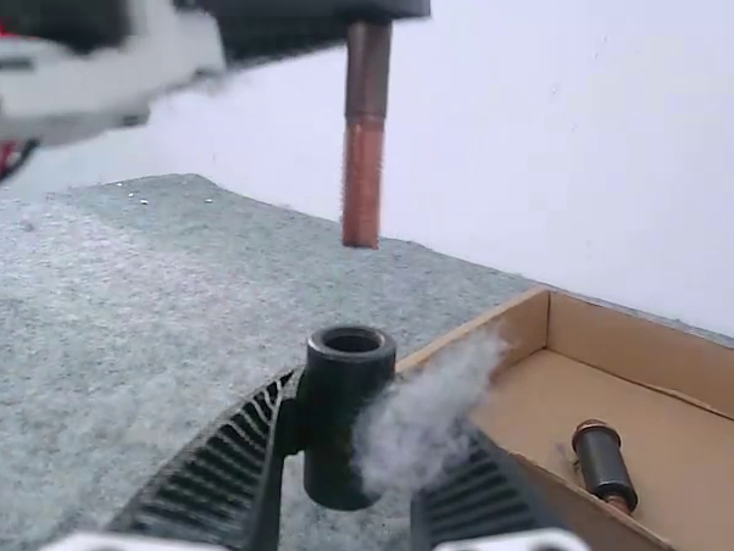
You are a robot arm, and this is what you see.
How far away does the spot at pixel column 173, row 100 sit from the point where this was shot? No need to be exact. Tell me briefly.
Answer:
About 67 cm from the camera.
Which has the larger depth value, the spot at pixel column 44, row 16 or the spot at pixel column 126, row 340? Tell me briefly.
Answer:
The spot at pixel column 126, row 340 is farther.
For this image, determine the depth of the spot at pixel column 224, row 361. No need to be exact. Tell me briefly.
Answer:
Approximately 31 cm.
Distance of the spot at pixel column 195, row 522 from camera < 10 cm?
Answer:
Yes.
How far off is the spot at pixel column 87, row 28 from whoever took this picture? No need to be exact. Tell me briefly.
Answer:
Somewhere near 7 cm.
Is the spot at pixel column 66, row 23 less than 4 cm out from the lens?
Answer:
No.
